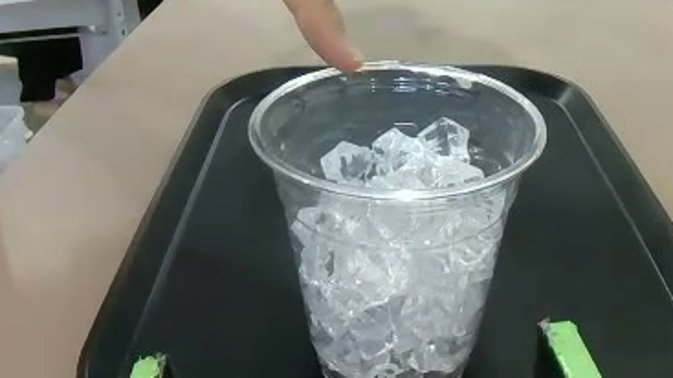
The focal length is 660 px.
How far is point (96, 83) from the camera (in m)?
0.51
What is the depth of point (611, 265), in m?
0.31
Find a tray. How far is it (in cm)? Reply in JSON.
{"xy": [206, 292], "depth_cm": 29.6}
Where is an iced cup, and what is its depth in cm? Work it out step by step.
Location: (397, 160)
Edges: (318, 356), (420, 67)
Apparent size = √((420 − 318)² + (356 − 67)²) = 306 px
Real size ≈ 11.3 cm
Distance from the camera = focal length × real size ÷ apparent size = 660 × 11.3 ÷ 306 = 24.4 cm
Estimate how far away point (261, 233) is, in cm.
33.6
